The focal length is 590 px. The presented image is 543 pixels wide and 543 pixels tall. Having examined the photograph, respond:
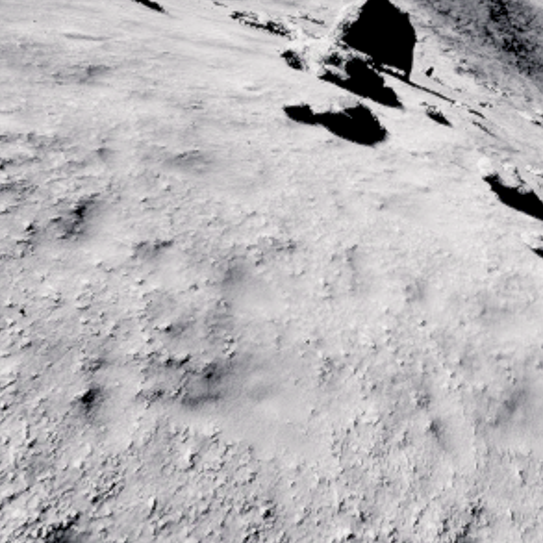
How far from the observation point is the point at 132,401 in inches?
244

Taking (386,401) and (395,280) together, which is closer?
(386,401)

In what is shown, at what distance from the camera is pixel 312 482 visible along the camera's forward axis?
6584 millimetres

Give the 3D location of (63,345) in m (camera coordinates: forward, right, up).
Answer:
(6.24, -2.13, -0.70)

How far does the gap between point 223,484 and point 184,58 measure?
9.53m

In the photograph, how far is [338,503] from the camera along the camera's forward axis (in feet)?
21.6

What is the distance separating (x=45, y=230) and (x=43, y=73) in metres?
4.13

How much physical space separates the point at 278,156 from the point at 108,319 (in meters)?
5.43

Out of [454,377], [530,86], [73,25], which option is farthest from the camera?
[530,86]

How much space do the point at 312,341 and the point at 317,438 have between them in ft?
4.38

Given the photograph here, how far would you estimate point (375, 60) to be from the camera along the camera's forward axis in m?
20.6

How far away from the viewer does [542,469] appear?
8.01m

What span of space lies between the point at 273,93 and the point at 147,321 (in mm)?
7750

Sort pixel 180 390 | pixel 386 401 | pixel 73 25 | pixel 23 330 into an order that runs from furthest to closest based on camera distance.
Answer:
pixel 73 25 → pixel 386 401 → pixel 180 390 → pixel 23 330

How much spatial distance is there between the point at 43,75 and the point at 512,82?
48.6m

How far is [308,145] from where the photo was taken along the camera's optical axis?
1171 cm

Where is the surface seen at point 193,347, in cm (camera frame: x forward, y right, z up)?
(700, -89, -80)

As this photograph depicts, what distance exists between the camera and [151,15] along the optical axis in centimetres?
1470

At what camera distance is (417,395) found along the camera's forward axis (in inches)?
314

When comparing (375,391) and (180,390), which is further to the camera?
(375,391)

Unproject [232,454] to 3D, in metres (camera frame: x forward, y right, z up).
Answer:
(6.35, -0.40, -1.75)

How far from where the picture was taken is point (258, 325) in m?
7.71

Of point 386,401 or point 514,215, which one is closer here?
point 386,401
